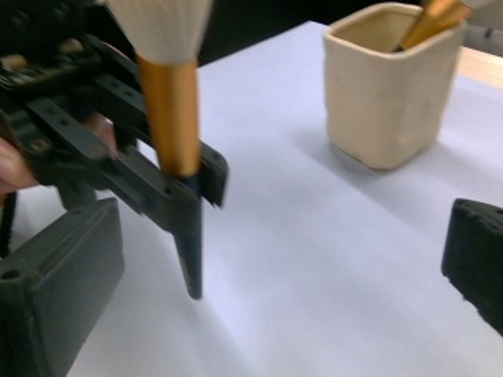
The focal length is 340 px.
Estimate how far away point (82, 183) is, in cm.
14.4
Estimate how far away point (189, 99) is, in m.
0.115
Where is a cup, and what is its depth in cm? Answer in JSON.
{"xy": [387, 85], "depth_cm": 23.7}
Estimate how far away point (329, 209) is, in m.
0.281
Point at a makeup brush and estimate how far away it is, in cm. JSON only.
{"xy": [168, 82], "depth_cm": 10.7}
